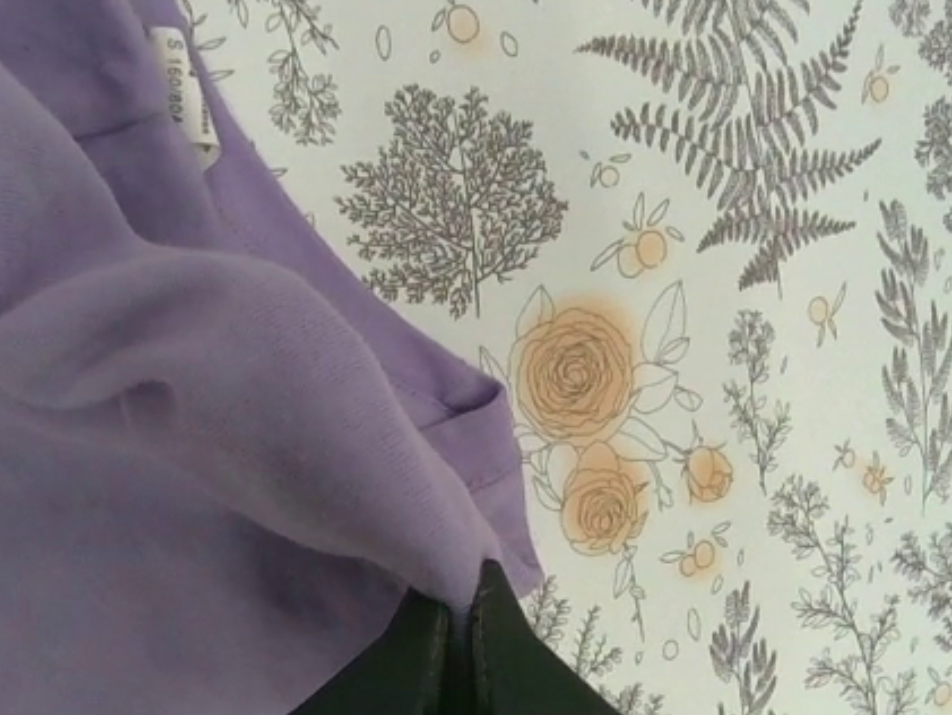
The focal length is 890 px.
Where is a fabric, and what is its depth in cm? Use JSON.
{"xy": [105, 464], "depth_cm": 16.3}
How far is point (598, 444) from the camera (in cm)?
26.4
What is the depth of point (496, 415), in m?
0.240
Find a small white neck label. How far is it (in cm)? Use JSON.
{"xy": [186, 93], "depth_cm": 19.7}
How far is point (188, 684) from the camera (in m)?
0.171
